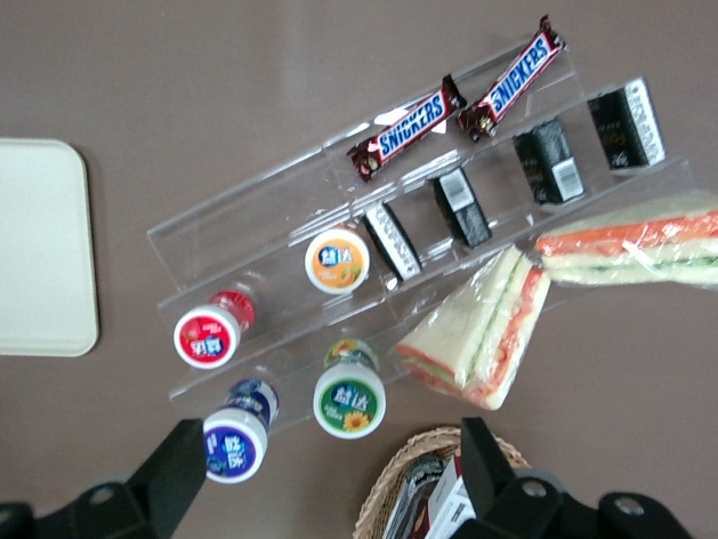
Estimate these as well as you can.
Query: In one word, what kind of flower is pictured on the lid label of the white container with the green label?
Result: Sunflower
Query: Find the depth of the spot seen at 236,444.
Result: 338 millimeters
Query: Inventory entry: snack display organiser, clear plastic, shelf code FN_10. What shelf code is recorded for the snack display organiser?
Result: The recorded shelf code is FN_10.
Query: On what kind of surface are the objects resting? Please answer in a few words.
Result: A plain brownish-grey tabletop
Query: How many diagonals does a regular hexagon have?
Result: A regular hexagon has nine diagonals.
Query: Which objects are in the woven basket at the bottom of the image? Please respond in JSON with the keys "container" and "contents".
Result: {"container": "woven basket", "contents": "several packaged items"}
